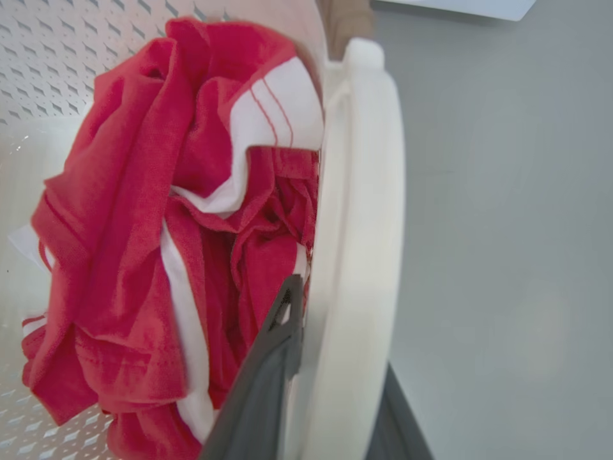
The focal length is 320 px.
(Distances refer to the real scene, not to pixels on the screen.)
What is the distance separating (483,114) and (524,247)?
11.8 centimetres

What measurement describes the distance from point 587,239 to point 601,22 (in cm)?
18.8

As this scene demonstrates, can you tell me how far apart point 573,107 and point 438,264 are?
0.564ft

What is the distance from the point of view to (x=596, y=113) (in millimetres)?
258

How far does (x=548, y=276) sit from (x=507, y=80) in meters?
0.169

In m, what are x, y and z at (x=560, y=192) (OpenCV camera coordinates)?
(0.210, -0.031, 0.256)

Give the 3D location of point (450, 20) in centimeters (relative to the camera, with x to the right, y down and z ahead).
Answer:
(12.7, -18.5, 28.7)

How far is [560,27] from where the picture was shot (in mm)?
270

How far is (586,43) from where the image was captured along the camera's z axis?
26.5 cm

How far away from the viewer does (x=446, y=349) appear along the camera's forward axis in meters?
0.251

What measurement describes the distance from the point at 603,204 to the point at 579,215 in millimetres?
21

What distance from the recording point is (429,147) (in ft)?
0.905

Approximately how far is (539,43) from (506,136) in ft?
0.285

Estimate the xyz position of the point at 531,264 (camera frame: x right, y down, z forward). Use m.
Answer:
(0.186, 0.029, 0.254)

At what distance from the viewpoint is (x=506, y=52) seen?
0.276m

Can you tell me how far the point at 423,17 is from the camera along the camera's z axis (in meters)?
0.290

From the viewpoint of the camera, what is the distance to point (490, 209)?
0.265 m

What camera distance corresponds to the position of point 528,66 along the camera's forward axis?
0.272 metres
